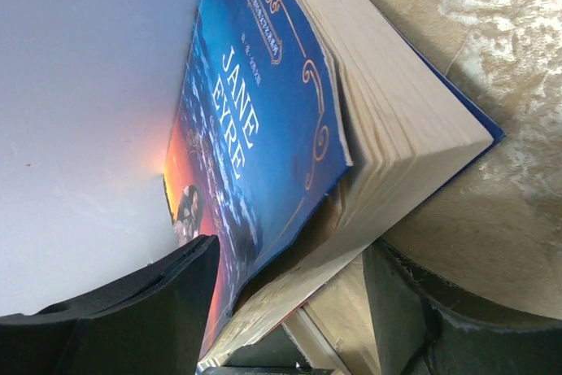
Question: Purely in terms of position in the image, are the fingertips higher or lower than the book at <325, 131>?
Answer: Lower

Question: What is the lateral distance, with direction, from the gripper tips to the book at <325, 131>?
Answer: Right: 0.01m

